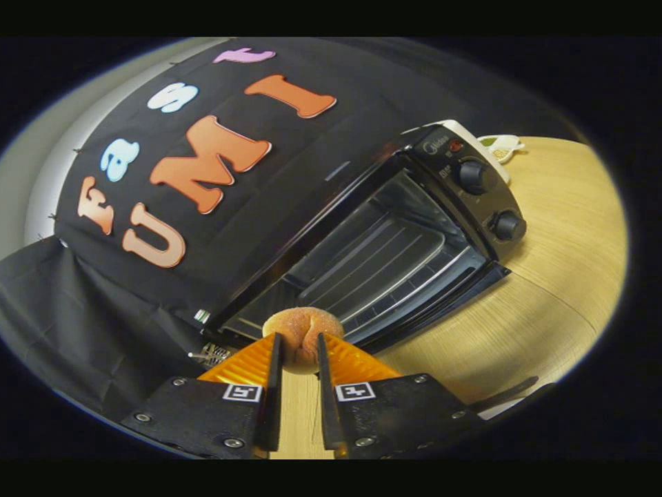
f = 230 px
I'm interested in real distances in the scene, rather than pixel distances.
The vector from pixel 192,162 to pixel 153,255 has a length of 47.3 centimeters.
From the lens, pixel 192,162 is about 60.6 centimeters away.
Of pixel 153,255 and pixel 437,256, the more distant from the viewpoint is pixel 153,255.
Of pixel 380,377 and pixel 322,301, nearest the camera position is pixel 380,377.
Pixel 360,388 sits 6.5 centimeters from the camera.
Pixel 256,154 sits 64.1 centimeters from the camera.
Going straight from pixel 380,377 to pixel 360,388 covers 2.2 centimeters.
